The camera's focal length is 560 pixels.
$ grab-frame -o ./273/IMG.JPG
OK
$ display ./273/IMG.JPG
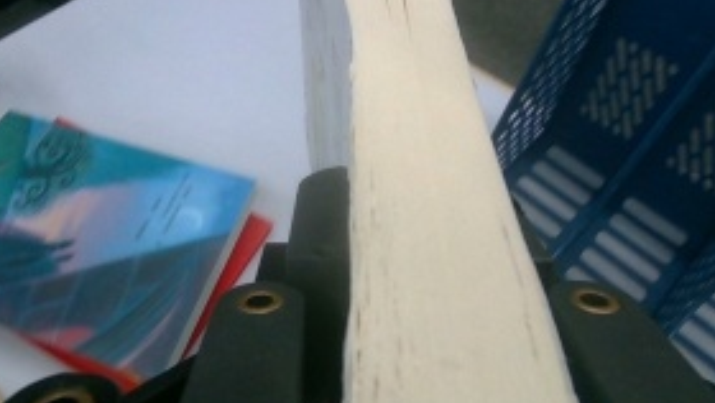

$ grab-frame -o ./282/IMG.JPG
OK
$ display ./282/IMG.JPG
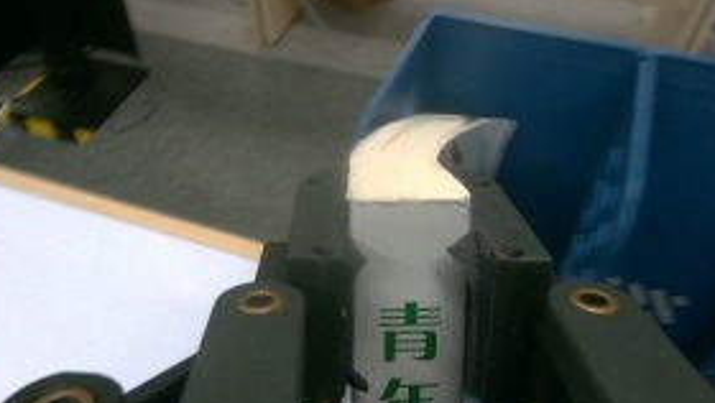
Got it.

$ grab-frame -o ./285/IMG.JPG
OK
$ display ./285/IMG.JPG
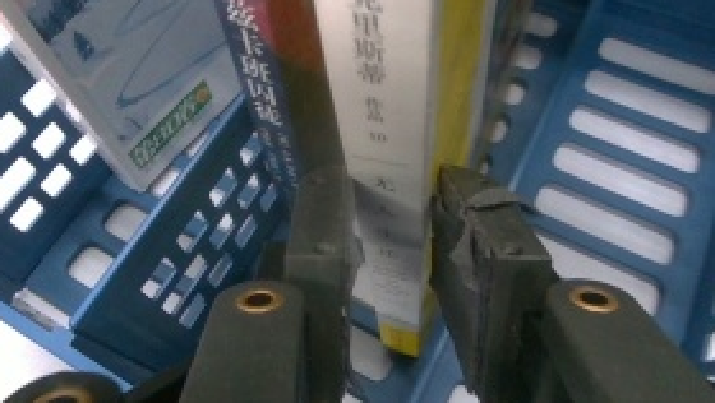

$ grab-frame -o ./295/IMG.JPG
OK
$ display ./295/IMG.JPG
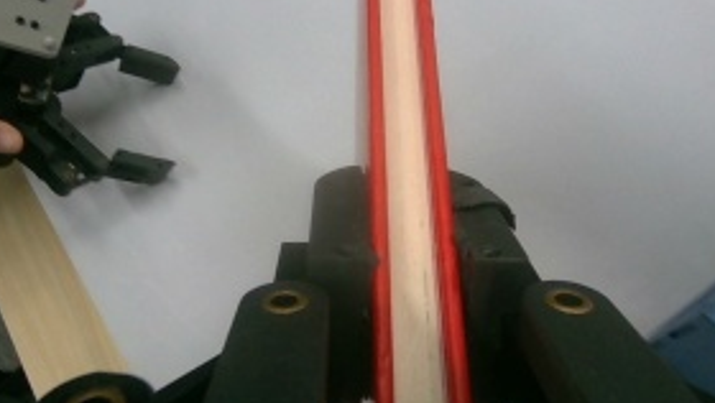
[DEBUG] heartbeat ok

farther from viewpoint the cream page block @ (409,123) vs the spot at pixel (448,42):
the spot at pixel (448,42)
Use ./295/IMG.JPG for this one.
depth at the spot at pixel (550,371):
2.5 inches
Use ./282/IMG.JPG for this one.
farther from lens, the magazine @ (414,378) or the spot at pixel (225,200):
the spot at pixel (225,200)
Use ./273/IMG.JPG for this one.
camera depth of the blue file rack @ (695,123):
16.7 inches
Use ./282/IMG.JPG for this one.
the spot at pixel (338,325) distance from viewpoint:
3.1 inches
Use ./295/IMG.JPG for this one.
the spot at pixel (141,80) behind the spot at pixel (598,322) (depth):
13.9 inches
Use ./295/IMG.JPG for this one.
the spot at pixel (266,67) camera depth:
16.1 inches
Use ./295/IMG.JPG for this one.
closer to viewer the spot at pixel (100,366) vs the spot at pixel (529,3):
the spot at pixel (100,366)
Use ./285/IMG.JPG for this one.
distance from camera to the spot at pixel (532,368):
3.0 inches
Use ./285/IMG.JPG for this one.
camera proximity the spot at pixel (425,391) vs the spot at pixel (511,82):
the spot at pixel (425,391)
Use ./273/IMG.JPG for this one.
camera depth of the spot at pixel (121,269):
16.1 inches
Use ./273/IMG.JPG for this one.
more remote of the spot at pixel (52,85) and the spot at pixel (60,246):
the spot at pixel (52,85)
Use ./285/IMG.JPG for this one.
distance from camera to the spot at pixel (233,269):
8.5 inches
